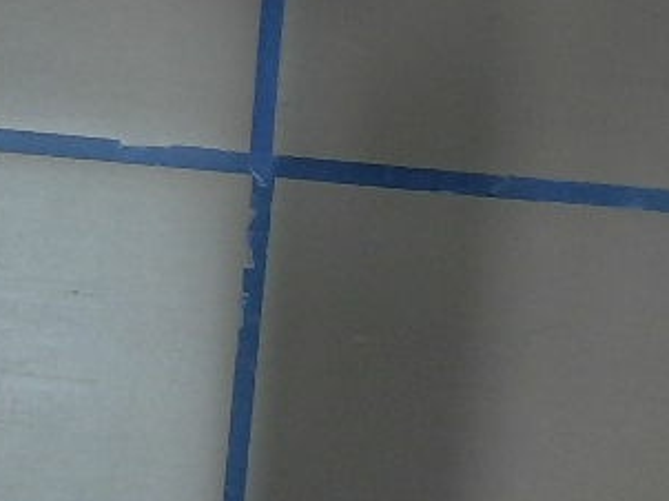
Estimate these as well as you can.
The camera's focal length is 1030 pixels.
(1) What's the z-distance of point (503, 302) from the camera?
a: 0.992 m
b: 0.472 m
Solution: b
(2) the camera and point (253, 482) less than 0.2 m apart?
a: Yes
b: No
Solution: b
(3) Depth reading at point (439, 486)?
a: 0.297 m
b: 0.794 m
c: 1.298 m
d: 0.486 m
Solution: d
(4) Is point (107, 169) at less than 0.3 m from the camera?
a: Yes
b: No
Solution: b
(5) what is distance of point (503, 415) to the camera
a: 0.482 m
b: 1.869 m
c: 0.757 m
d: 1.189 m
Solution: a
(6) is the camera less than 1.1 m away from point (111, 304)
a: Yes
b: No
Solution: a
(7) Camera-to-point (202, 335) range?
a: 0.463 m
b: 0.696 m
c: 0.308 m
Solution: a
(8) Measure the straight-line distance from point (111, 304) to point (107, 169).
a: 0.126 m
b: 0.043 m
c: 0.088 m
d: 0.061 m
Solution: d
